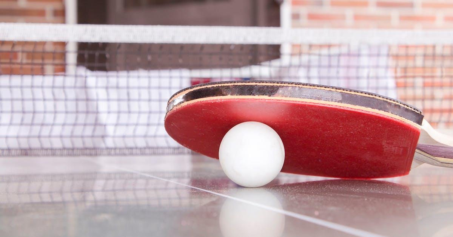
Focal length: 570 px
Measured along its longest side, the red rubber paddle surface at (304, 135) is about 0.154 metres.
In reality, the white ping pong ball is 0.040 metres wide.
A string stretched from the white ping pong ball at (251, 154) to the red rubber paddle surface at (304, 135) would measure 0.037 metres.
